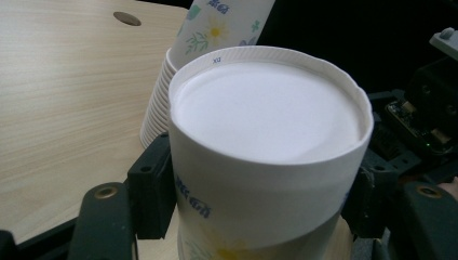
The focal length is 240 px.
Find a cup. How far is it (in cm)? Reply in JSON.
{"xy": [271, 121], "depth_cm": 6.7}
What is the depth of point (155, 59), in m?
0.384
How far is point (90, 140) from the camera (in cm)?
22.5
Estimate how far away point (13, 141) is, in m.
0.192
